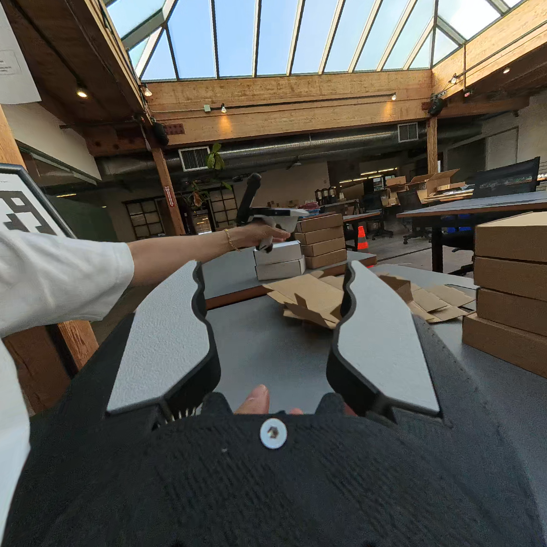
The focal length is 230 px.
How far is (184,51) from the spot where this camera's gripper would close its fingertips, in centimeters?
636.2

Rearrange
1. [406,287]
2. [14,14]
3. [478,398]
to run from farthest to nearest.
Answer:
[14,14], [406,287], [478,398]

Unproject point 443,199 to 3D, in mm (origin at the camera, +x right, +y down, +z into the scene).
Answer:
(2874, -1245, 3881)

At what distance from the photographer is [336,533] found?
3.8 cm

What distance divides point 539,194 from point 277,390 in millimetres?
2314

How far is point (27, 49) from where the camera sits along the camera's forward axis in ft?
8.990

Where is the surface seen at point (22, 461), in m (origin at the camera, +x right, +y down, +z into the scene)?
(-0.274, 0.205, 0.250)

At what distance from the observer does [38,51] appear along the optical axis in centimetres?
279.3

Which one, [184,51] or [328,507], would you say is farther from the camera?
[184,51]

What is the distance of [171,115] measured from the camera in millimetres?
4865

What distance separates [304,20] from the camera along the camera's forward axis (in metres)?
4.424

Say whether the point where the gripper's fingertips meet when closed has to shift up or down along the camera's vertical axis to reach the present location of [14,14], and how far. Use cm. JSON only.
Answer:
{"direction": "up", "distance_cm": 264.7}

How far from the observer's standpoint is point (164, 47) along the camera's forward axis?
4.281 m

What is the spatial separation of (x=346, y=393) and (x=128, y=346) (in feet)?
0.233

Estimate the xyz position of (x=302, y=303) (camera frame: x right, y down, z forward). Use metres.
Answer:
(0.058, 0.060, 0.455)

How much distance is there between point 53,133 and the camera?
11.450 feet

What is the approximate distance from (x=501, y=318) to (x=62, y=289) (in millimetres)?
636

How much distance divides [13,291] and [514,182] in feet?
9.910

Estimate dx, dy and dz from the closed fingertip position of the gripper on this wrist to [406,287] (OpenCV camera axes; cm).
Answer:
(28.6, 3.7, 34.9)

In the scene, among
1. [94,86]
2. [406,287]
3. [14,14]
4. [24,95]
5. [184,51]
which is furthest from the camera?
[184,51]

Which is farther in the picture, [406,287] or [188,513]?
[406,287]

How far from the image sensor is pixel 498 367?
28.5 centimetres

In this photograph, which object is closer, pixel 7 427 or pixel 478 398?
pixel 478 398

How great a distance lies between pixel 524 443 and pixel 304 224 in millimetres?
709

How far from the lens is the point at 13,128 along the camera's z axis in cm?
267.9

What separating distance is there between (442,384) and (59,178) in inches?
202.57

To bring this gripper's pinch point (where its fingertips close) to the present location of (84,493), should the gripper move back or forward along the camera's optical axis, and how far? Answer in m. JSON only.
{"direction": "back", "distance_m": 0.103}
